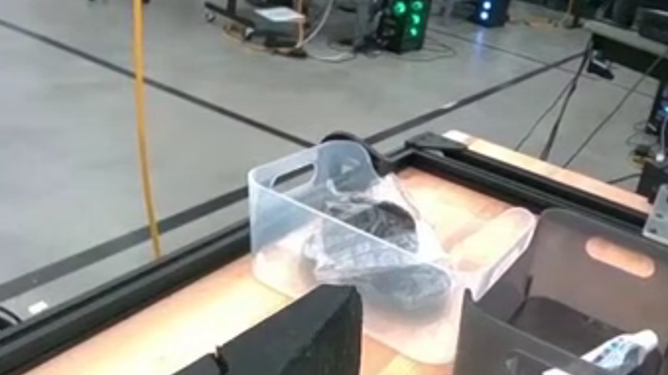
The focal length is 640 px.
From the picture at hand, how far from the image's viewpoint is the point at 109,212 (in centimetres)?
229.3

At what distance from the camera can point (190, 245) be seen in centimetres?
51.7

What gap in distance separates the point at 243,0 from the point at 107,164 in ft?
8.631

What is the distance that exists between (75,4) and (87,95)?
1.865 meters

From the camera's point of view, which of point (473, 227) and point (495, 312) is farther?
point (473, 227)

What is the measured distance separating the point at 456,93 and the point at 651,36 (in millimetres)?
3016

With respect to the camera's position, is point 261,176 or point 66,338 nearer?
point 66,338

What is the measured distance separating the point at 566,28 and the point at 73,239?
427.1cm

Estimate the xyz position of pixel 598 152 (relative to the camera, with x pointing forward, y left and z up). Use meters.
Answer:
(3.150, -1.373, 0.180)

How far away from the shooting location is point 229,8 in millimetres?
4614

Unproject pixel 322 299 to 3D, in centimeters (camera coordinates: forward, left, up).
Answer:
(9.6, 0.1, -1.6)

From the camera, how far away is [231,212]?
7.676 feet

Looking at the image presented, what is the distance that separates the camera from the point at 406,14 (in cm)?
439.1

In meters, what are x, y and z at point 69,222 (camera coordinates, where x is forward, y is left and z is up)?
(2.220, 0.822, -0.110)

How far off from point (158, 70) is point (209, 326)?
3.421 m

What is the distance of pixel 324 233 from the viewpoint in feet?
1.566

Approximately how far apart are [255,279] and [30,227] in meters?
1.851

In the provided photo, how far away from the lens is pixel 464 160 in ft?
2.565

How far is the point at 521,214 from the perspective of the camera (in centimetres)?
68.3

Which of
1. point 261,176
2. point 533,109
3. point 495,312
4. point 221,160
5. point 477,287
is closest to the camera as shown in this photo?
point 477,287

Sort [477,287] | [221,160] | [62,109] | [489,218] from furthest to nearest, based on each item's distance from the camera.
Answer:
[62,109] > [221,160] > [489,218] > [477,287]

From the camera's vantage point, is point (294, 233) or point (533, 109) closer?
point (294, 233)

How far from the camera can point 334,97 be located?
3655mm
